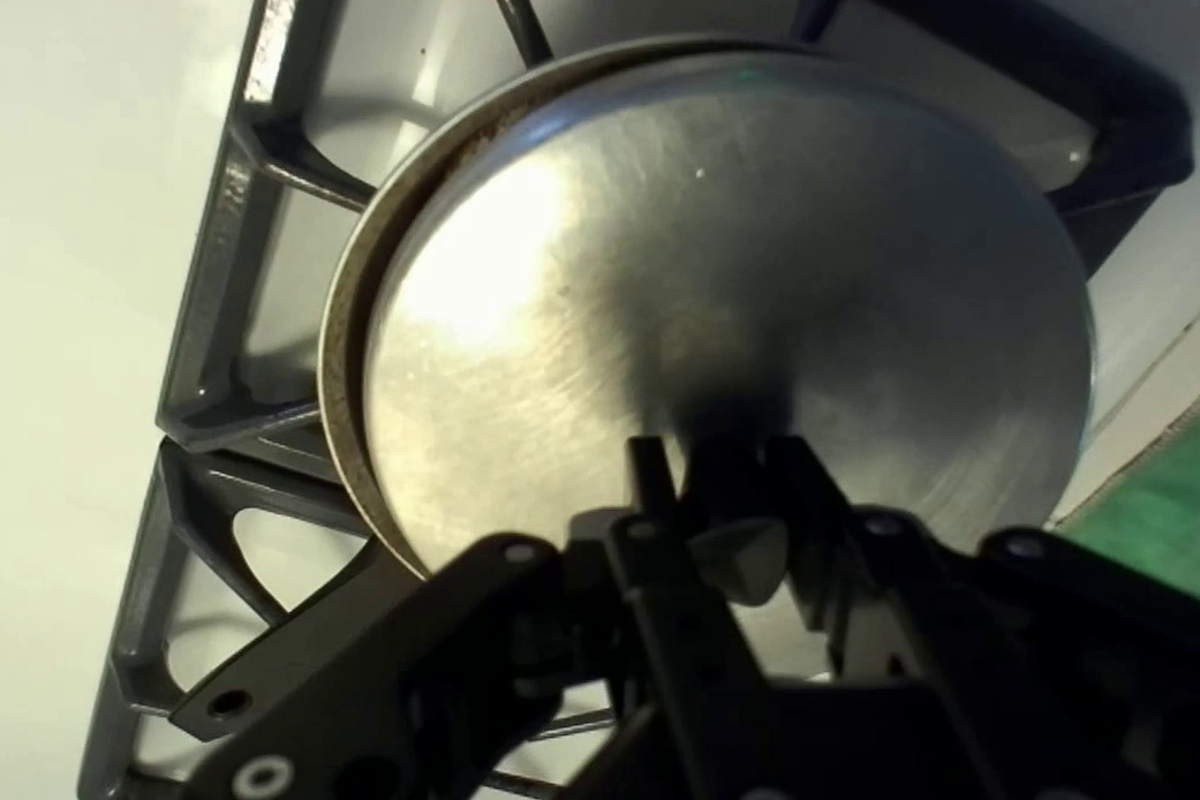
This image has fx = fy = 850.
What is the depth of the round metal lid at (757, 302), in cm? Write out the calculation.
True size ~ 13.2 cm
Endpoints: (371, 318), (1084, 290)
Size in pixels = sqrt((1084 - 371)**2 + (318 - 290)**2) = 714 px
Distance from the camera = focal length * true size / size in pixels = 850 * 13.2 / 714 = 15.7 cm
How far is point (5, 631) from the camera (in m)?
0.348
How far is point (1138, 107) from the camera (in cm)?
24.6
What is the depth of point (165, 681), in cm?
34.6
